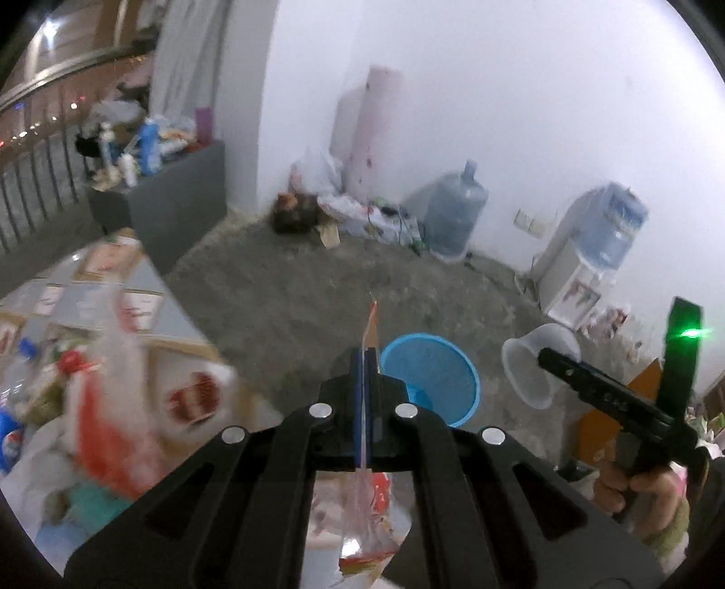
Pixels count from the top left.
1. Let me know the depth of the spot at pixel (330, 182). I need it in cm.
Approximately 135.3 centimeters.
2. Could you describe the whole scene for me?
A dark gripper reaches into a cluttered room with a grey floor and white walls, and a cluttered table runs along the left side. A round blue tub sits on the floor, with large water bottles and assorted items near the walls. At the right, a hand holds a dark device with a glowing light.
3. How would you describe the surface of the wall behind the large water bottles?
Plain, smooth and white
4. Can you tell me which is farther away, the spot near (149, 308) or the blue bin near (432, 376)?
The blue bin.
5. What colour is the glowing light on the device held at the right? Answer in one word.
Green
